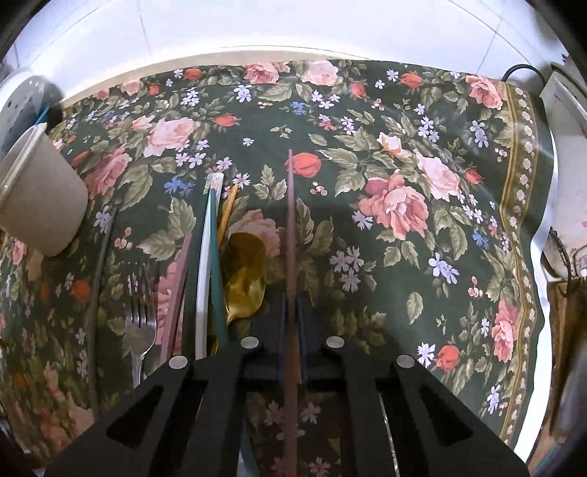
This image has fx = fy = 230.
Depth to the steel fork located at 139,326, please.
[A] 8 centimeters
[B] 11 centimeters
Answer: B
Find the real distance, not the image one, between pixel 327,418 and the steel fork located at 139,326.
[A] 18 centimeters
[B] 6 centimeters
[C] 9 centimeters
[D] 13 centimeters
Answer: D
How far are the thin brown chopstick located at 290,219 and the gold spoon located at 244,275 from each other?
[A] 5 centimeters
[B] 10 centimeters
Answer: A
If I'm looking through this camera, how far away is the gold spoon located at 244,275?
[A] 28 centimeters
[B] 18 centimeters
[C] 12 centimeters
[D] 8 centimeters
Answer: C
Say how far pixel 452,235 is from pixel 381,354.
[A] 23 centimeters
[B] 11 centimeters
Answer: B
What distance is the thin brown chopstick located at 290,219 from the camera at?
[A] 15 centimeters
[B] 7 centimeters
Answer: A
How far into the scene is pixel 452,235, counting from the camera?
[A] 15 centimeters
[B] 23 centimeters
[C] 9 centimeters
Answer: A
